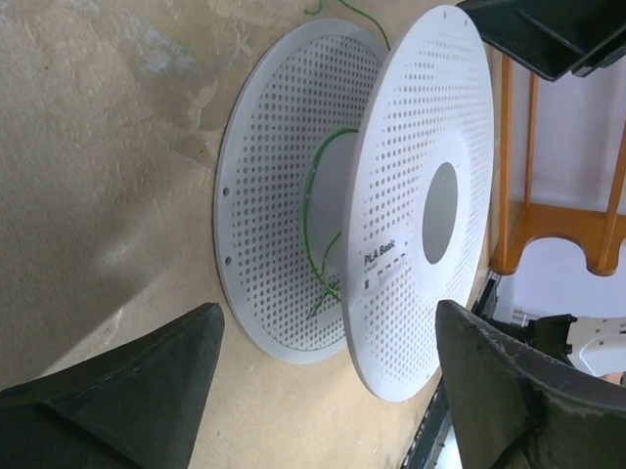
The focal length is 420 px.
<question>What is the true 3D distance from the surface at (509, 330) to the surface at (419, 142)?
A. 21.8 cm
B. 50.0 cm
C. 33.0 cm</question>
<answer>B. 50.0 cm</answer>
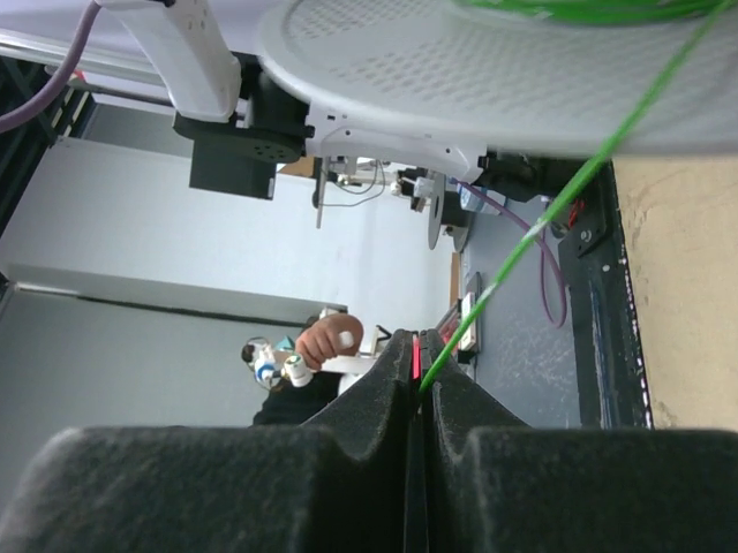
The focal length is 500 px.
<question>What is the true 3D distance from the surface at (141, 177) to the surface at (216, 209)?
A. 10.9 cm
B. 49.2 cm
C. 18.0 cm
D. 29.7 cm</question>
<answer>B. 49.2 cm</answer>
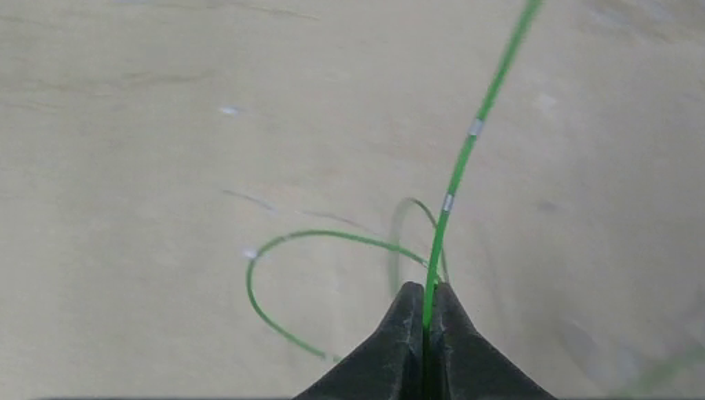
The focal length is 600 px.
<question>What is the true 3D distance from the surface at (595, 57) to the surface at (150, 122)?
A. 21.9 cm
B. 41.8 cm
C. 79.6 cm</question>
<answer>A. 21.9 cm</answer>
